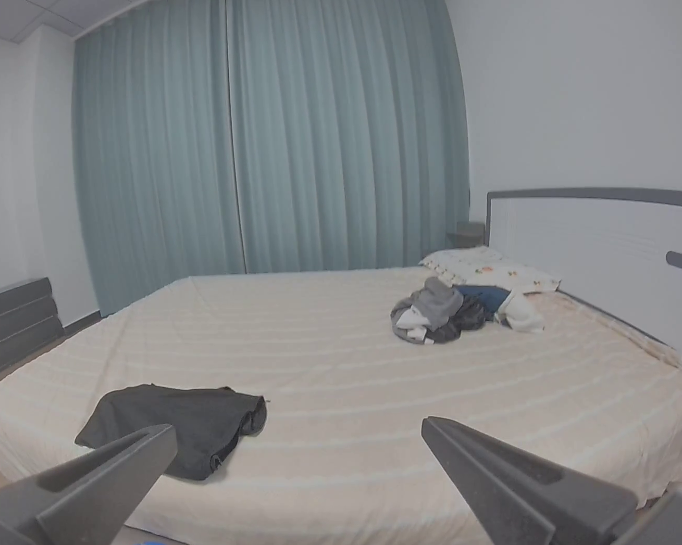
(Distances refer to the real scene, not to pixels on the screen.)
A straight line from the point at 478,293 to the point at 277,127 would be 65.5 in long.
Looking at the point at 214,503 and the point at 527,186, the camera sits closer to the point at 214,503.
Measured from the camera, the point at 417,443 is 15.5 in away.
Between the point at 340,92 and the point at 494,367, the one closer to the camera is the point at 494,367.
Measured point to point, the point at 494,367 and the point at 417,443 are 12.6 in apart.
